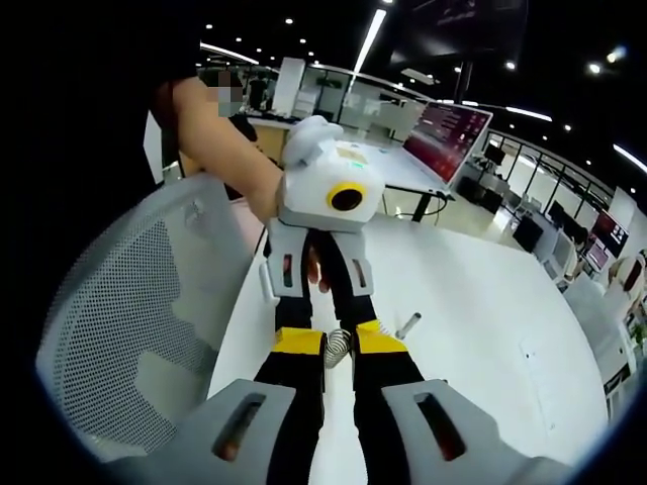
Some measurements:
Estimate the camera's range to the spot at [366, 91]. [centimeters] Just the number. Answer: 468.1
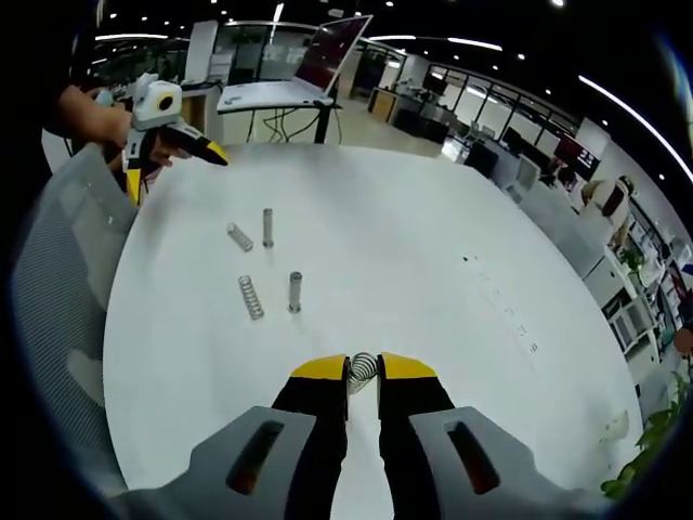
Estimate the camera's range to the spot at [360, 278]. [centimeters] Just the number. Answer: 30.7
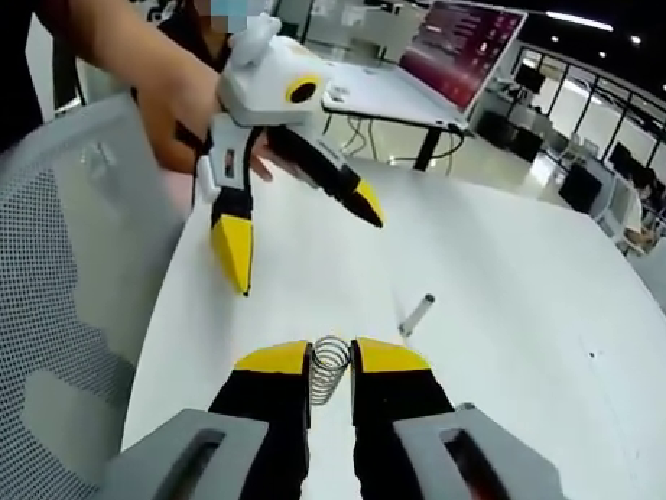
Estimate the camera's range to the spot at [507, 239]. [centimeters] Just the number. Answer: 53.1
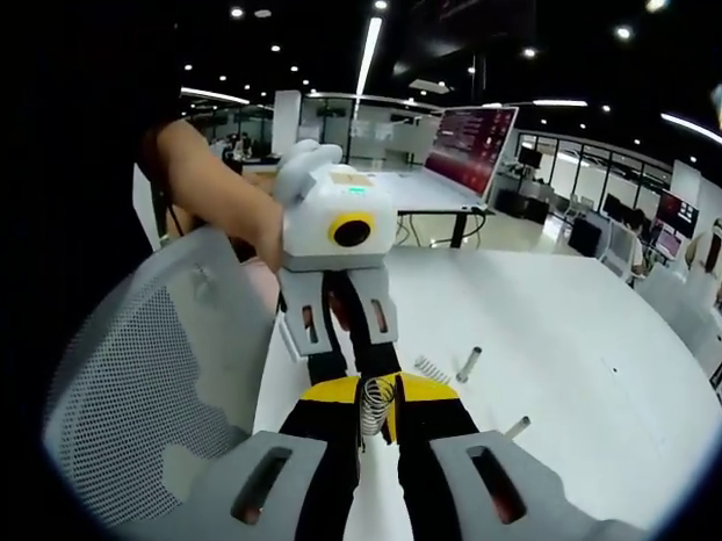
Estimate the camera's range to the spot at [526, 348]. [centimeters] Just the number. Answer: 32.4
